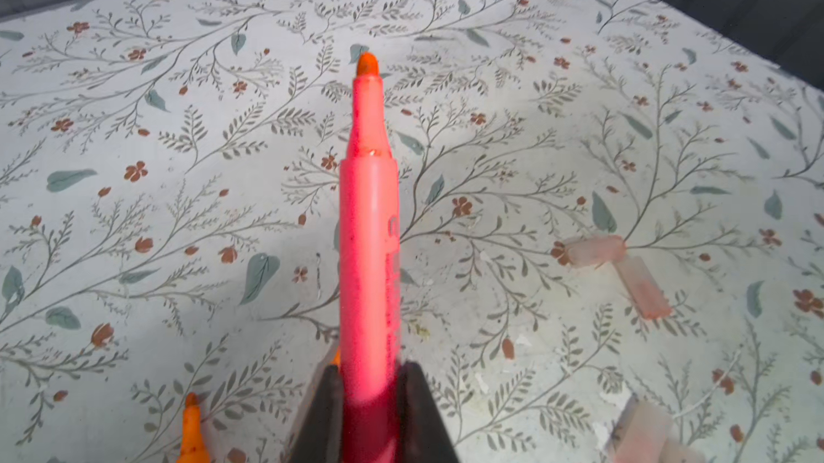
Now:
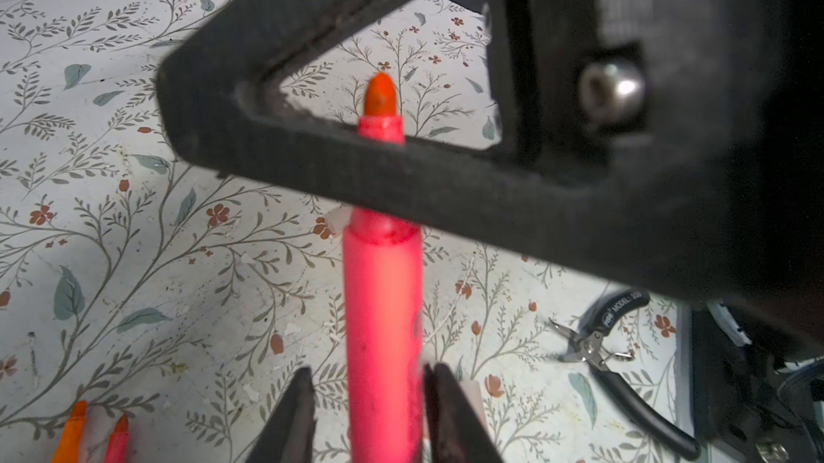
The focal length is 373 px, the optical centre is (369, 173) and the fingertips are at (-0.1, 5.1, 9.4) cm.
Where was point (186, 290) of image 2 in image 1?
[431, 265]
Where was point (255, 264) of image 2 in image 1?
[492, 265]
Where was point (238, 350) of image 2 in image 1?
[472, 338]
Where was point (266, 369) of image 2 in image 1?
[496, 367]
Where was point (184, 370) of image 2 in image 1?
[426, 334]
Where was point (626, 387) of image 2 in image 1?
out of view
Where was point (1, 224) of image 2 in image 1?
[303, 160]
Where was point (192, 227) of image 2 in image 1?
[440, 211]
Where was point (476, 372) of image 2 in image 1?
out of view
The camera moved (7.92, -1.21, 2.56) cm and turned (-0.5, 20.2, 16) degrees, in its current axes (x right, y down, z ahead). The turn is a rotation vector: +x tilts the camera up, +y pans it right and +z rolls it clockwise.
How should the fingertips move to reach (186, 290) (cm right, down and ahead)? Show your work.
Match in image 1: (431, 265)
Lens distortion: small
Without the rotation = (431, 265) rotated by (0.5, -20.2, -16) degrees = (322, 259)
Parallax in x = 322 − 186 = 136 px
Pixels from centre = 322 − 369 = -47 px
Depth = (focal length × move right − pixels from centre × move ahead) ÷ parallax = (373 × 7.92 − (-47) × 2.56) ÷ 136 = (2954.16 − (-120.32)) ÷ 136 = 3074.48 ÷ 136 = 22.6 cm
Right of the camera ≈ -11.2 cm
Down from the camera ≈ 6.7 cm
Offset = (right, down, depth) − fingertips = (-11.2, 6.7, 22.6) − (-0.1, 5.1, 9.4) = (-11.1, 1.6, 13.2) cm
Between the fingers? no
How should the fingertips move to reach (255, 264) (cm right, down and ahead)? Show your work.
Match in image 1: (492, 265)
Lens distortion: small
Without the rotation = (492, 265) rotated by (0.5, -20.2, -16) degrees = (376, 239)
Parallax in x = 376 − 255 = 121 px
Pixels from centre = 376 − 369 = 7 px
Depth = (focal length × move right − pixels from centre × move ahead) ÷ parallax = (373 × 7.92 − 7 × 2.56) ÷ 121 = (2954.16 − 17.92) ÷ 121 = 2936.24 ÷ 121 = 24.3 cm
Right of the camera ≈ -7.5 cm
Down from the camera ≈ 5.6 cm
Offset = (right, down, depth) − fingertips = (-7.5, 5.6, 24.3) − (-0.1, 5.1, 9.4) = (-7.4, 0.5, 14.9) cm
Between the fingers? no
